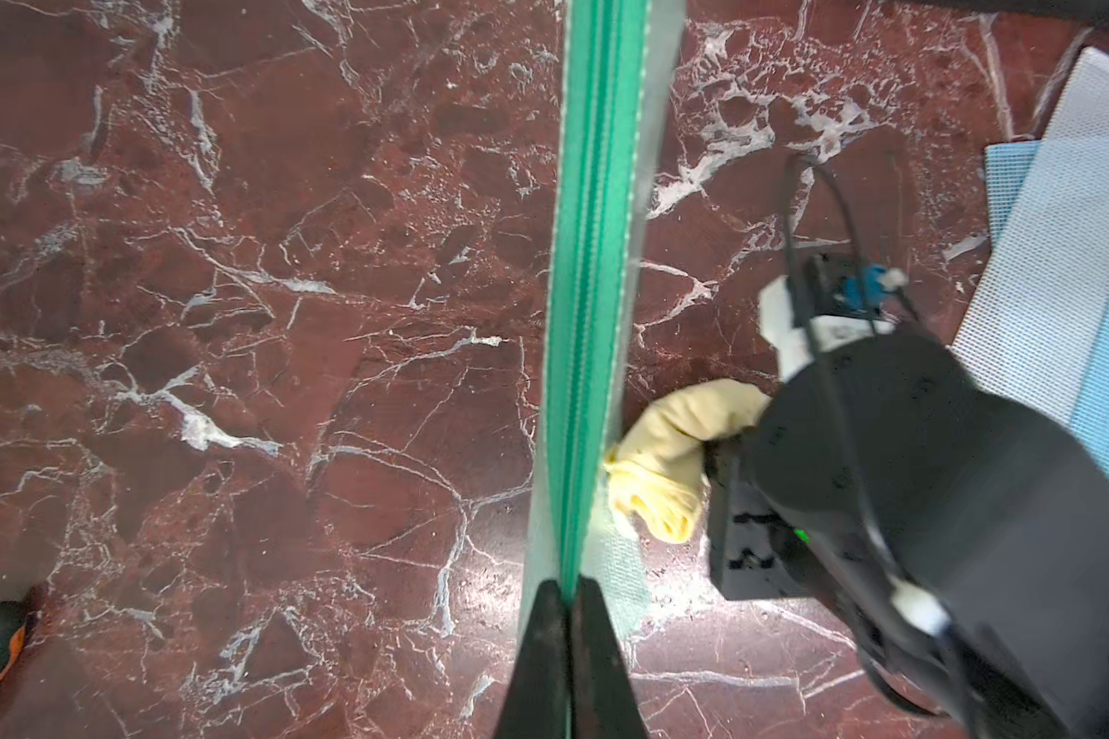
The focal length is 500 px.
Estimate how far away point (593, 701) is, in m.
0.066
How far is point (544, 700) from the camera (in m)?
0.066
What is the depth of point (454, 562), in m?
0.331
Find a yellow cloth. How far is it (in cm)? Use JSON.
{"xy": [655, 461], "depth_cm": 27.7}
